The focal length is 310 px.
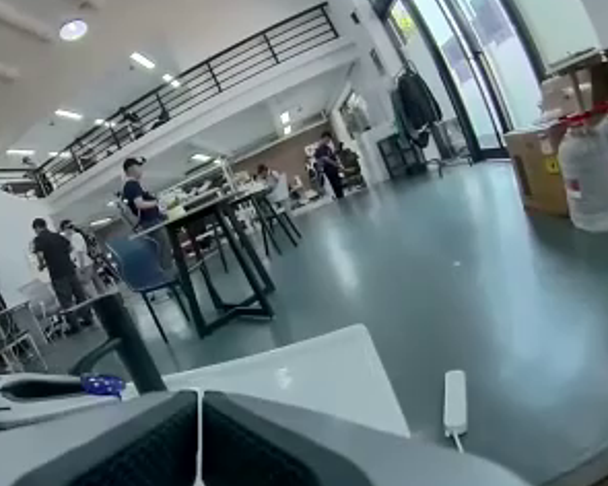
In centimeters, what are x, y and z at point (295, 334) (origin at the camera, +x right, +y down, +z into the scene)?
(-2.9, 44.7, 150.9)

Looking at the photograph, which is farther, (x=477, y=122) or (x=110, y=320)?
(x=477, y=122)

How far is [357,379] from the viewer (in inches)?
12.55

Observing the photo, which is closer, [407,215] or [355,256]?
[355,256]

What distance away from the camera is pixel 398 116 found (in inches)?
173.25

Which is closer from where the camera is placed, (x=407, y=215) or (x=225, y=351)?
(x=225, y=351)

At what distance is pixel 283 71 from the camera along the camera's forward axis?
5335 millimetres

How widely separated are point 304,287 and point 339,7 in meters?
5.15

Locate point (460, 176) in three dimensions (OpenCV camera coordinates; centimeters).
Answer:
(186.5, -76.3, 365.9)

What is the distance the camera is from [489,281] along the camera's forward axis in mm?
1376

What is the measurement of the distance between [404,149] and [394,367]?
4931 mm

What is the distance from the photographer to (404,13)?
3.76 m

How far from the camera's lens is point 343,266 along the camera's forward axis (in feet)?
7.43

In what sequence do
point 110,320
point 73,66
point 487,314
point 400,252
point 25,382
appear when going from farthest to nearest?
point 73,66, point 400,252, point 487,314, point 110,320, point 25,382

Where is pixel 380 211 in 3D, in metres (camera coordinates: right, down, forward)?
(0.856, -0.352, 3.575)

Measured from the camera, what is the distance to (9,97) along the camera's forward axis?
16.258ft

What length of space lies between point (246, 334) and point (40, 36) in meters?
7.80

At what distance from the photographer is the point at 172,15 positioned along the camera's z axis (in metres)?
5.19

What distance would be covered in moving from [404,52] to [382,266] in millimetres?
3917

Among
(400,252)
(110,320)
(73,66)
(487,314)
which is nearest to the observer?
(110,320)

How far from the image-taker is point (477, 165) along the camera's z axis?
150.20 inches

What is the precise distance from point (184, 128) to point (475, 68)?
4.86m

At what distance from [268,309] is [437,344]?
0.93m
